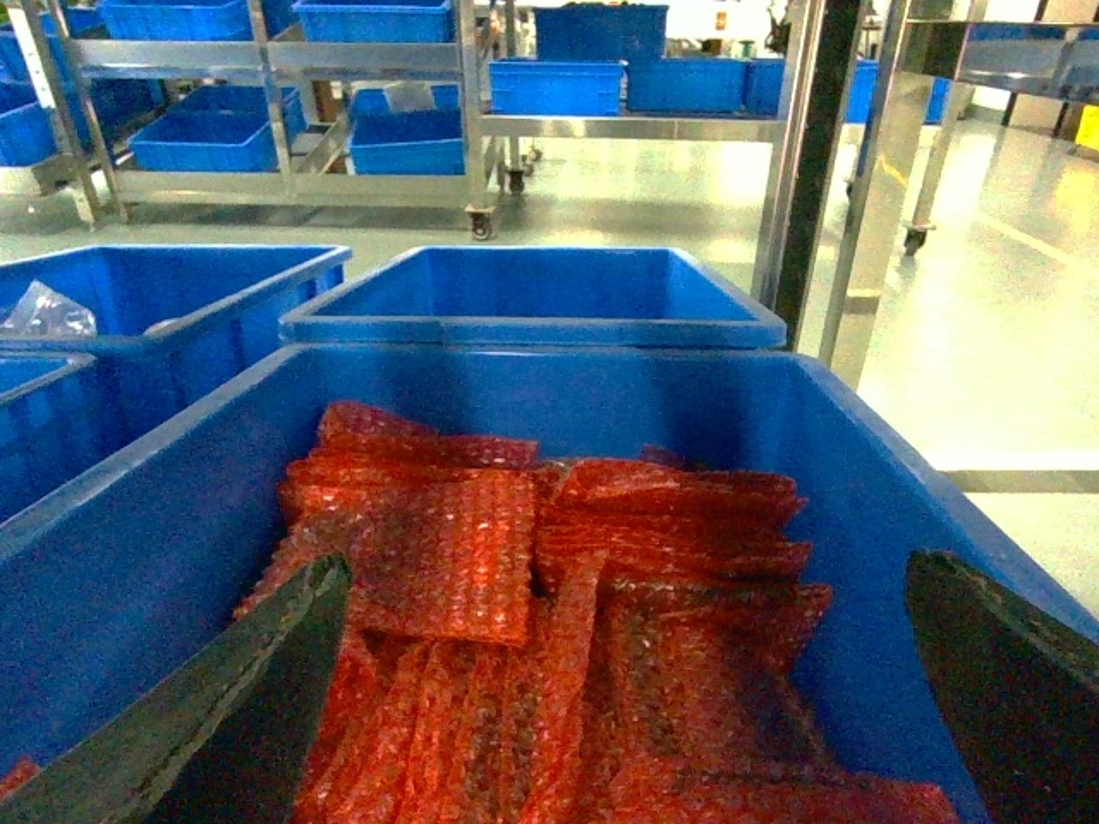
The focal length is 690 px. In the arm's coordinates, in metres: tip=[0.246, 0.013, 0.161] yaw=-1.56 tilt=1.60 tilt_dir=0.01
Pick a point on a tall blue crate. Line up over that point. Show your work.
Tall blue crate: pixel (55, 424)
Where the gripper would land: below the image
Gap right in the image ≈ -0.311 m
Gap up in the image ≈ 0.273 m
Image right, in the arm's axes = (cos(yaw), sin(yaw)) = (cos(-1.56), sin(-1.56)) = (0.011, -1.000)
Image up, in the arm's axes = (-sin(yaw), cos(yaw)) = (1.000, 0.011)
Move = gap right * image right + gap up * image up = -0.311 * (0.011, -1.000) + 0.273 * (1.000, 0.011) = (0.270, 0.314) m
Target = tip + move = (0.246, 0.013) + (0.270, 0.314) = (0.516, 0.327) m
Length of the move = sqrt(0.270^2 + 0.314^2) = 0.414 m
Lined up already (within 0.02 m)? 0.414 >= 0.02, so no
